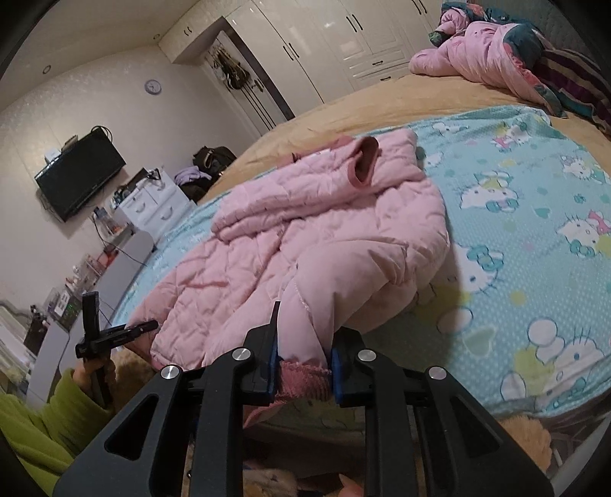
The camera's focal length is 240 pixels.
The picture puts the spot at (158, 90) at a depth of 6 ft.
As for the spot at (185, 125) and the spot at (415, 218), the farther away is the spot at (185, 125).
Looking through the camera, the spot at (464, 192) is about 1 ft away.
Seen from the camera, the spot at (211, 159) lies at a depth of 7 ft.
Of the spot at (263, 79) and the spot at (264, 361), the one sitting further away is the spot at (263, 79).
